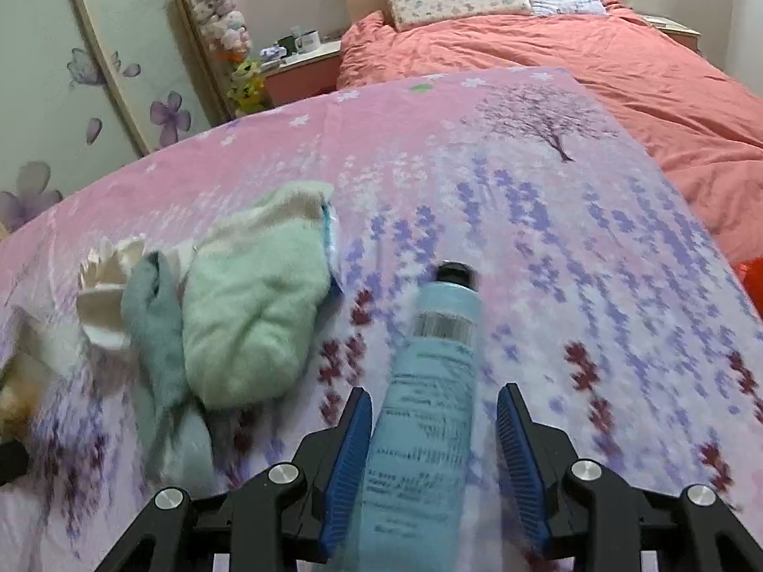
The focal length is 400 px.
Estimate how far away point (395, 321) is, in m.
0.153
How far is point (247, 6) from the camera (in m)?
1.439
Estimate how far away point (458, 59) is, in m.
1.090
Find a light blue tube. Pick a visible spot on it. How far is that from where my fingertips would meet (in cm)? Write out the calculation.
Where the fingertips would meet: at (440, 410), depth ≈ 12.9 cm
Light blue tube: at (399, 558), depth ≈ 9.2 cm
Forward = object depth - fingertip depth = 9.2 - 12.9 = -3.7 cm
Right of the fingertips ≈ -1.1 cm
Down from the fingertips ≈ 3.4 cm
Total distance = sqrt(forward^2 + right^2 + down^2) = sqrt((-3.7)^2 + (-1.1)^2 + 3.4^2) = 5.1 cm
